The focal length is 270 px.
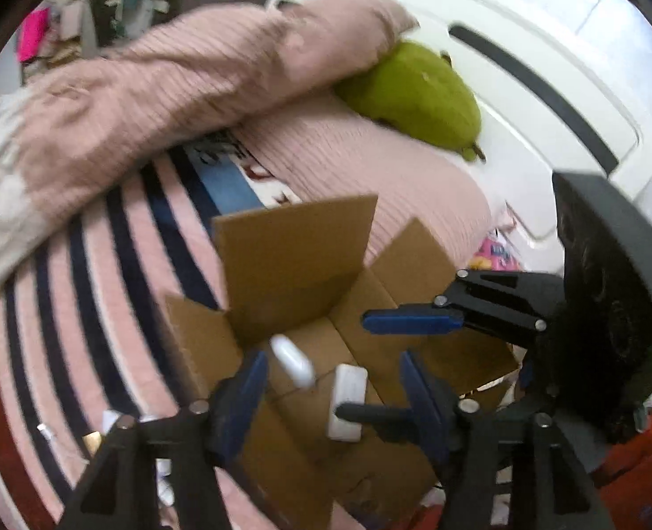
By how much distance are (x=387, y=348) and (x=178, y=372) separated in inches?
8.55

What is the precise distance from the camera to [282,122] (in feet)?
1.408

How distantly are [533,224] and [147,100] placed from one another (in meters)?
0.776

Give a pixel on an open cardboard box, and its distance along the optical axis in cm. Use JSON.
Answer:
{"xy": [291, 257], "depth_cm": 19.2}

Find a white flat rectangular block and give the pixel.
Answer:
(347,396)

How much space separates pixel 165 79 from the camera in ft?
0.816

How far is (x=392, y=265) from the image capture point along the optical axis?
0.230 meters

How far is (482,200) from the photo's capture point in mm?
446

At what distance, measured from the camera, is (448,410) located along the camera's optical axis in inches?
3.06

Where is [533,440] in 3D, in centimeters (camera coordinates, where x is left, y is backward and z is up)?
(-6.8, -5.5, -5.6)

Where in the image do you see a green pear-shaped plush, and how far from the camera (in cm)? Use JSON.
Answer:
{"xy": [415, 93], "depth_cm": 43.5}

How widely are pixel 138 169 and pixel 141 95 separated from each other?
0.153m

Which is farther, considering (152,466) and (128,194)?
(128,194)

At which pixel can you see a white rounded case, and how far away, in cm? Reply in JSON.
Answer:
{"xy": [292, 360], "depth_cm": 26.0}

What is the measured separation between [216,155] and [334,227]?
0.347 metres

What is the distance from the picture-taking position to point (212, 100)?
33.5cm

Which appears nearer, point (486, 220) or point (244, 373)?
point (244, 373)

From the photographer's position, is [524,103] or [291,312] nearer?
[291,312]

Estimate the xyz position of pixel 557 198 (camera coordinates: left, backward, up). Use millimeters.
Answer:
(-103, -86, 32)

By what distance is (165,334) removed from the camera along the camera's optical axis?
248mm

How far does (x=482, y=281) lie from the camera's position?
153 mm

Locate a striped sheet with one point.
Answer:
[91,293]

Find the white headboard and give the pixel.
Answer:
(556, 71)
